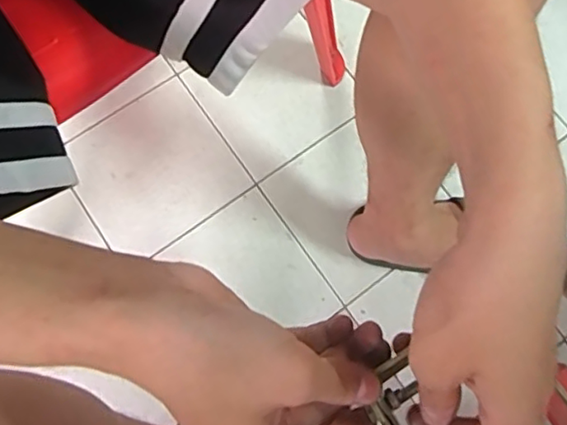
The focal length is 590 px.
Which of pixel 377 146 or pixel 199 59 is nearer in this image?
pixel 199 59

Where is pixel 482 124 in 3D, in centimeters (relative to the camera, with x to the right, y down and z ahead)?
(7.7, -3.4, 21.7)

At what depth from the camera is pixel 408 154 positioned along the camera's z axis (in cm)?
47.9

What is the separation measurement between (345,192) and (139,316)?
1.843ft

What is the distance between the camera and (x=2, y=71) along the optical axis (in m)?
0.396

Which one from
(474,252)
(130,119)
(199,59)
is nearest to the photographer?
(474,252)

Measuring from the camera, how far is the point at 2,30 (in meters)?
0.420

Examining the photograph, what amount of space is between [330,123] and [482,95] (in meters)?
0.598

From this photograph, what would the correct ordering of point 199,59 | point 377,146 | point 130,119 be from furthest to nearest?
point 130,119 → point 377,146 → point 199,59

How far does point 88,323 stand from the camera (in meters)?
0.239

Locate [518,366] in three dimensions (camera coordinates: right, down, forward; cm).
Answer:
(9.0, 5.8, 21.8)

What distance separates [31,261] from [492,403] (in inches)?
7.63

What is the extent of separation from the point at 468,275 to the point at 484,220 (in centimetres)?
2.2

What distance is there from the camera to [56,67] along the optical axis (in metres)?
0.424

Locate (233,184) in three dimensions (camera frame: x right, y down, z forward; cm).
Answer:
(-6.3, -4.1, 80.4)

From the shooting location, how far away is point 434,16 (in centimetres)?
22.7

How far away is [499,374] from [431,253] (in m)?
0.448

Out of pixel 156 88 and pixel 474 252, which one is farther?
pixel 156 88

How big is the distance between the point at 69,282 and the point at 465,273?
0.155 meters

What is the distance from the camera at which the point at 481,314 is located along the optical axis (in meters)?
0.214

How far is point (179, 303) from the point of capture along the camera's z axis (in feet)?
0.814

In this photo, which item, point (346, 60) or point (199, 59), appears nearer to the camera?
point (199, 59)

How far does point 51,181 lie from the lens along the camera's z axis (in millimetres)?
414
